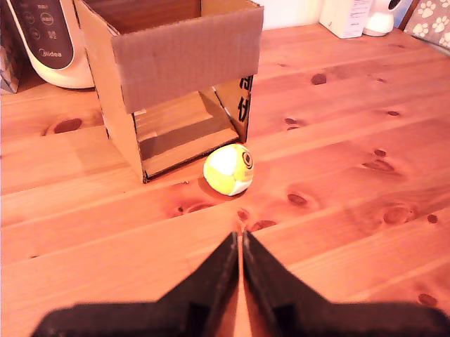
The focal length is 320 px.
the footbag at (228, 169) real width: 5.5 cm
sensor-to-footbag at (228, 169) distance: 34.0 cm
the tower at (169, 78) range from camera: 30.4 cm
